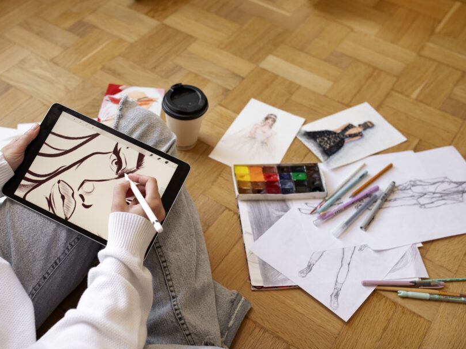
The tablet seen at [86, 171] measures 0.198 meters across.
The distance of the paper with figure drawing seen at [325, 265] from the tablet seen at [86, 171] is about 0.465 meters.
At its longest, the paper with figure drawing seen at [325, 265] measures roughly 0.279 meters.
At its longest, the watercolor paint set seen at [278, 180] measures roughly 0.182 meters.
